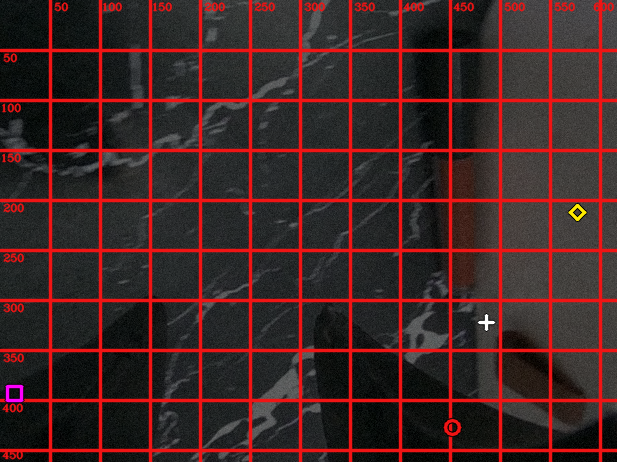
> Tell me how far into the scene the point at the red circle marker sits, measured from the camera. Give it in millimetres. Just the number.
72
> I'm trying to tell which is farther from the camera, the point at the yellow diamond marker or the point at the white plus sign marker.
point at the white plus sign marker
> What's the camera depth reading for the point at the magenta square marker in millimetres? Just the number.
83
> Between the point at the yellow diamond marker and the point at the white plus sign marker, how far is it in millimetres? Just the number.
96
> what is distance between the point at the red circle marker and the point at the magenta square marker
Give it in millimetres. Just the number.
62
